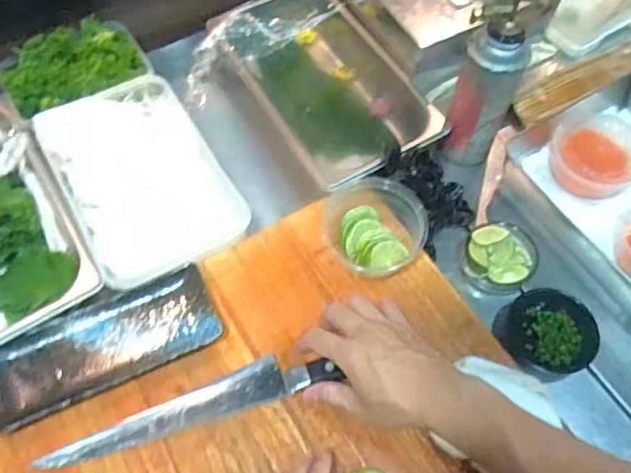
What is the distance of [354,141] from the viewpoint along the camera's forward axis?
0.687 m

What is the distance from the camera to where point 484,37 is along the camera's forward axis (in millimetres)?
564

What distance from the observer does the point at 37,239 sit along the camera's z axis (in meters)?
0.604

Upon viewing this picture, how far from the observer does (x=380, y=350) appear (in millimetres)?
449

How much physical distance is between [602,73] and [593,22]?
0.253ft

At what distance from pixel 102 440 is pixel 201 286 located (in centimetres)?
16.5

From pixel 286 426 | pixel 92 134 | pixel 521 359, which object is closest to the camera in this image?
pixel 286 426

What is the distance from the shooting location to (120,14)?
2.764 feet

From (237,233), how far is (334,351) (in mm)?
201

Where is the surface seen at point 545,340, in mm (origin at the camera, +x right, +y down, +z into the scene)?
(234, 106, 569)

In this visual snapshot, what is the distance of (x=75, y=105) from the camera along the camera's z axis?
25.04 inches

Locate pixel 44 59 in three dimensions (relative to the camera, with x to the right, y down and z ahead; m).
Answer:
(-0.325, -0.212, 0.670)

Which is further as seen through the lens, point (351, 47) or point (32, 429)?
point (351, 47)

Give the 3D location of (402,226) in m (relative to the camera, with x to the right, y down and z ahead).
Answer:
(0.094, -0.011, 0.601)

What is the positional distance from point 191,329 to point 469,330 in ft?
0.892

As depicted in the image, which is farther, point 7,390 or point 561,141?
point 561,141

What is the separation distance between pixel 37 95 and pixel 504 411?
0.596 meters

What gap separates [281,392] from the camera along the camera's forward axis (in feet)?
1.698

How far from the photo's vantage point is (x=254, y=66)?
750mm

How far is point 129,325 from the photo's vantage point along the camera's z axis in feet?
1.795

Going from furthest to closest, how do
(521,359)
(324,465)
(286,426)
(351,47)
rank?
(351,47) → (521,359) → (286,426) → (324,465)

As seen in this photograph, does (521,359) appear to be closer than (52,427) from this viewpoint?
No

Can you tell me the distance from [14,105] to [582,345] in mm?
680
